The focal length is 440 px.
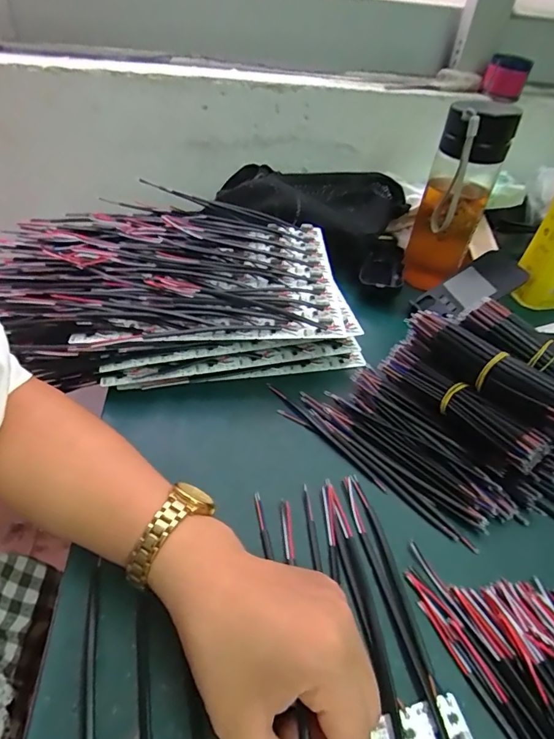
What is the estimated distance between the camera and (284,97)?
1.803 ft

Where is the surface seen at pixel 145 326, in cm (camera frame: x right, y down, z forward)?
(-11.4, -3.7, 37.6)

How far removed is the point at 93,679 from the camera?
0.753ft

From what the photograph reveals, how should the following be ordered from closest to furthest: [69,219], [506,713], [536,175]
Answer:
[506,713]
[69,219]
[536,175]

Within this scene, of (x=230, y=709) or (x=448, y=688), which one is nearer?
(x=230, y=709)

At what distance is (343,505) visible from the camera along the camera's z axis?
31.6 cm

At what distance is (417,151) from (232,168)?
0.26m

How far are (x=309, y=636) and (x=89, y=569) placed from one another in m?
0.15

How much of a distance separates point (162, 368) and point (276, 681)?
25.9 centimetres

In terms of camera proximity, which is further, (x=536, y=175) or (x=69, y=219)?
(x=536, y=175)

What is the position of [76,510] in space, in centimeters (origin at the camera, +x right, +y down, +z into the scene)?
(-11.7, 8.3, 25.5)

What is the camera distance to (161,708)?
0.22 m

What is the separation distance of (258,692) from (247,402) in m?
0.23

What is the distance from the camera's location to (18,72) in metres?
0.51

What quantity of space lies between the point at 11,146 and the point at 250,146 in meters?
0.30

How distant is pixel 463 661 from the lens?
0.814ft

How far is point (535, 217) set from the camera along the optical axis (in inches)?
23.60

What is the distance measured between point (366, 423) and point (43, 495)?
0.791ft

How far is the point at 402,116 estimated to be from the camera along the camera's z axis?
578 millimetres

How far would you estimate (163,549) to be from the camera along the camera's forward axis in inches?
8.85

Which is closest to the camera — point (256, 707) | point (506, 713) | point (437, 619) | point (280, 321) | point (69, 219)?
point (256, 707)

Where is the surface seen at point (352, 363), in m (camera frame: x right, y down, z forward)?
(0.076, -0.006, 0.434)

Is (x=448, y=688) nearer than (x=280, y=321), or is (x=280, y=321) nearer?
(x=448, y=688)
